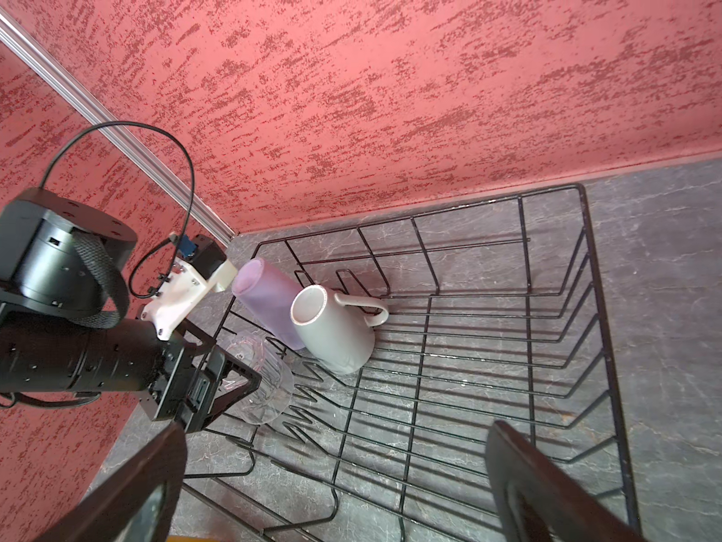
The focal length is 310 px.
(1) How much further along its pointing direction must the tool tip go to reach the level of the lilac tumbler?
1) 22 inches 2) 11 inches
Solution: 2)
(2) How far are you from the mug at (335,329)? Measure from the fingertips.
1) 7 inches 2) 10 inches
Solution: 2)
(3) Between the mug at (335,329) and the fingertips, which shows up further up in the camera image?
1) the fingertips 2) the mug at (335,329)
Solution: 2)
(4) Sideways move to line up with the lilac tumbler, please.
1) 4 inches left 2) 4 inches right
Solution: 1)
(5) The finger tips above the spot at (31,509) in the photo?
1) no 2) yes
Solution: 2)
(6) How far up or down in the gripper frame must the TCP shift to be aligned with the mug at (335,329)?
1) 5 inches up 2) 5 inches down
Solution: 2)
